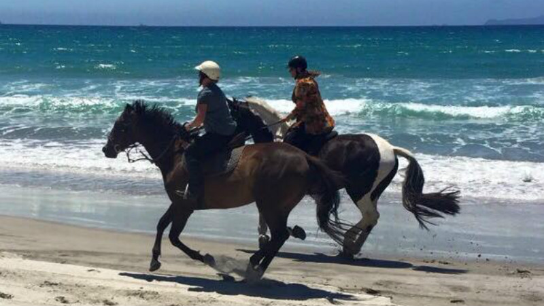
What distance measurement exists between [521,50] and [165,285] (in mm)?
52604

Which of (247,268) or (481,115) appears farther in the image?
(481,115)

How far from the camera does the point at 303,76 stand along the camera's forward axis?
9250 millimetres

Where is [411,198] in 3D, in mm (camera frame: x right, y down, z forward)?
(1568, 510, 9820)

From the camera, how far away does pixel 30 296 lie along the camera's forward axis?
21.6 feet

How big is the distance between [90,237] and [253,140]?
217cm

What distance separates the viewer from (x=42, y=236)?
9922mm

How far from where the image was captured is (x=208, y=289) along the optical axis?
7.45m

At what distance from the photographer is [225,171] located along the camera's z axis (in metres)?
7.86

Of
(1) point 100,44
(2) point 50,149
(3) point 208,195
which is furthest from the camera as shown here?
(1) point 100,44

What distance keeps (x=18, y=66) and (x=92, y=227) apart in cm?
3265

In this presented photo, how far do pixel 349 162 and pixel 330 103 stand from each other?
15.7m

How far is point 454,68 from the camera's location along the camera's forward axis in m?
40.8

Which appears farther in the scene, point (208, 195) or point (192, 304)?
point (208, 195)

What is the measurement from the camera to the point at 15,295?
6.52 m

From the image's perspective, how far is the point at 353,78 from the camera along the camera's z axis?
35438 mm

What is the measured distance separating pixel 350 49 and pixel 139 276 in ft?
172

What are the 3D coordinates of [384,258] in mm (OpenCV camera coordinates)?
(1231, 1156, 9523)

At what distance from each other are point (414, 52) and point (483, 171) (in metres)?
40.7

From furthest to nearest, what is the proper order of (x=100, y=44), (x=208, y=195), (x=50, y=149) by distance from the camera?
(x=100, y=44), (x=50, y=149), (x=208, y=195)

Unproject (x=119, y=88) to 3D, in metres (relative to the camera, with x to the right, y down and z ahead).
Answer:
(-5.57, -2.37, 31.78)

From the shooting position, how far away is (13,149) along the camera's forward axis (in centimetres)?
1714

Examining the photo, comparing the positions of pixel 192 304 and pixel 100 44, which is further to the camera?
pixel 100 44
